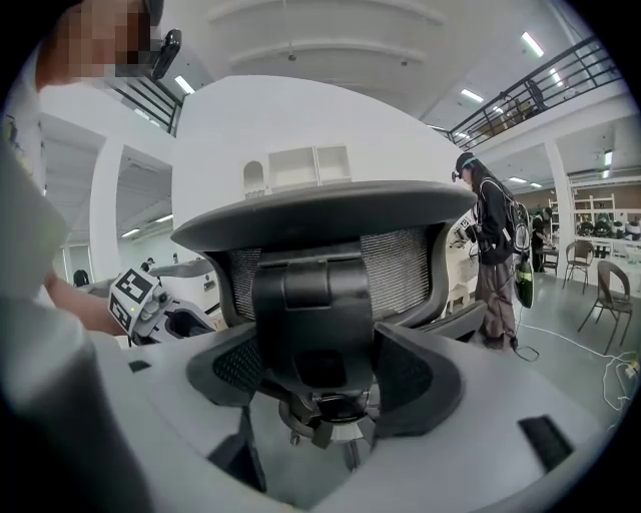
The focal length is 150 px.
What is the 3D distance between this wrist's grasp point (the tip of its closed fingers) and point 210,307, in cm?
137.6

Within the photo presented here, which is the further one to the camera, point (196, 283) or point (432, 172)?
point (432, 172)

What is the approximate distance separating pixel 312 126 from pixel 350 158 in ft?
1.931

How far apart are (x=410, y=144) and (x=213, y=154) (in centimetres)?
220.3

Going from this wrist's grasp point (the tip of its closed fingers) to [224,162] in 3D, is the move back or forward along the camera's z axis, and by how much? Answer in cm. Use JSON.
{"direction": "forward", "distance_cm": 118.1}

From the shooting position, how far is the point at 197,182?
132.1cm

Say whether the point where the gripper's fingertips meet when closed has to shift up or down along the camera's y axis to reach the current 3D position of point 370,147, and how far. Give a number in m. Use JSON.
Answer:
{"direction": "up", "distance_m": 1.132}

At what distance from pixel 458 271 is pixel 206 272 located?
2222 millimetres

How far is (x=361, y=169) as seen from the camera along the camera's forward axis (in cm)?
136.3

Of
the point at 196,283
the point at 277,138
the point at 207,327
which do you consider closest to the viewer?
the point at 207,327

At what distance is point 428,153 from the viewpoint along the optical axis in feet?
4.567

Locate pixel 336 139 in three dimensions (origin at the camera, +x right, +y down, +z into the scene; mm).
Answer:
(140, -1127, 1308)

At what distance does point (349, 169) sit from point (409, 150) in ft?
2.899

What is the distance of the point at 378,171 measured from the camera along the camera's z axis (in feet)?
4.520

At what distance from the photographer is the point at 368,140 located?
4.376ft

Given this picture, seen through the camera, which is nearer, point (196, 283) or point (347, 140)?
point (196, 283)

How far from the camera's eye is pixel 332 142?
4.295 ft

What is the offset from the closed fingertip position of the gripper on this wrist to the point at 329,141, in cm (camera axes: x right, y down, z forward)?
(7.6, -114.9, 119.9)

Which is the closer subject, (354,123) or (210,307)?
(210,307)

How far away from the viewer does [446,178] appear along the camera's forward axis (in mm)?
1426

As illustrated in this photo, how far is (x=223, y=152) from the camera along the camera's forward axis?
127.5cm

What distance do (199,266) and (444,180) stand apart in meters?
2.692

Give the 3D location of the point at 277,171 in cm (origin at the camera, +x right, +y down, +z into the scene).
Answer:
(-43.3, -79.0, 135.3)

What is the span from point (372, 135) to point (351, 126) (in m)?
0.242

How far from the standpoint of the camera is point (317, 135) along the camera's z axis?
1.290 m

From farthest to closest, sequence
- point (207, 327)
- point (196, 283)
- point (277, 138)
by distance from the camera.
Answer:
point (277, 138) → point (196, 283) → point (207, 327)

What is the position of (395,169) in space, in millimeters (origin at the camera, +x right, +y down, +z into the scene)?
(769, -868, 1389)
